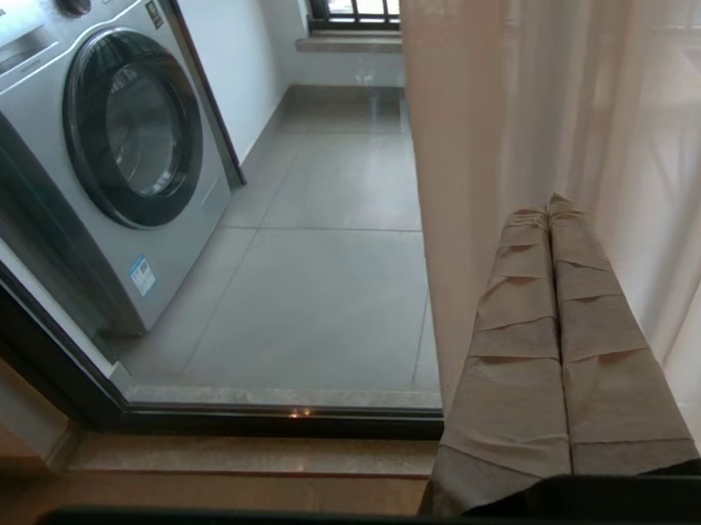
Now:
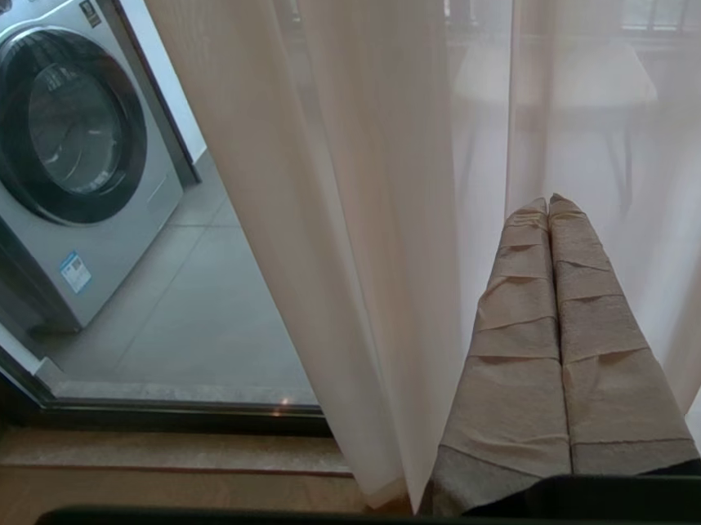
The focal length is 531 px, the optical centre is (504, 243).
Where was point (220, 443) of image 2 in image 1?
[300, 446]
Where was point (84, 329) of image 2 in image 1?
[148, 332]
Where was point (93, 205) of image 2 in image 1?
[157, 207]
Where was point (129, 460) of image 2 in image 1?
[211, 464]
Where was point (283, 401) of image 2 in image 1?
[356, 404]
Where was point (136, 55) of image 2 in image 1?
[191, 56]
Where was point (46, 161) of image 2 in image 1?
[116, 163]
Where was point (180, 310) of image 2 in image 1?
[241, 313]
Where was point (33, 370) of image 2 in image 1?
[108, 374]
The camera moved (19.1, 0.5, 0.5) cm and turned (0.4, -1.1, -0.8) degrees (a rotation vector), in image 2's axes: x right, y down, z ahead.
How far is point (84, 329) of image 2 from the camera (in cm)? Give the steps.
Same point in image 1: (148, 332)
Lens distortion: small
With the camera's turn undone = (148, 332) rotated by (-0.4, 1.1, 0.8) degrees = (161, 330)
Parallax in x = 161 − 84 = 77 px
Pixels from centre = 161 − 504 = -343 px
Depth = (focal length × move right − pixels from centre × move ahead) / parallax = (531 × 19.1 − (-343) × 0.5) / 77 = (10142.1 − (-171.5)) / 77 = 10313.6 / 77 = 133.9 cm
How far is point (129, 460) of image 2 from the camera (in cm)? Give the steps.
Same point in image 1: (211, 464)
Lens distortion: small
With the camera's turn undone = (211, 464) rotated by (-0.4, 1.1, 0.8) degrees = (220, 462)
Parallax in x = 220 − 129 = 91 px
Pixels from centre = 220 − 504 = -284 px
Depth = (focal length × move right − pixels from centre × move ahead) / parallax = (531 × 19.1 − (-284) × 0.5) / 91 = (10142.1 − (-142)) / 91 = 10284.1 / 91 = 113.0 cm
